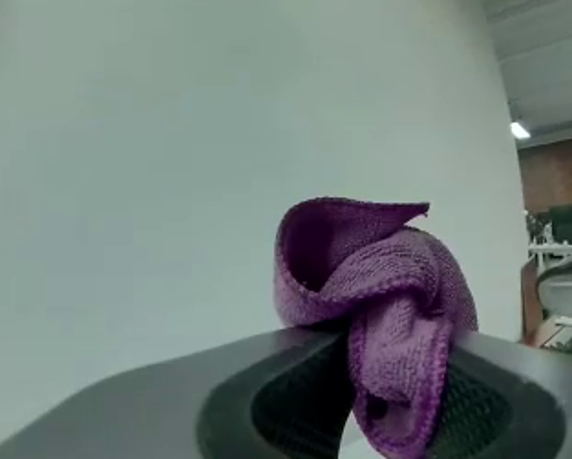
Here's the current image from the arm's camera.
(1) distance from point [161, 203] to the cloth at pixel [377, 311]?
Solution: 25.3 centimeters
(2) Tell me the distance from the camera to the cloth at pixel [377, 311].
Solution: 9.0 centimeters
(3) Give me the depth of point [212, 306].
Solution: 30.8 centimeters
(4) Tell me if point [322, 359] is nearer to the camera than 20 centimeters. Write 1 for yes and 0 for no.
Solution: 1
(5) Any idea how far point [393, 240] is from point [190, 125]?
Solution: 27.1 centimeters
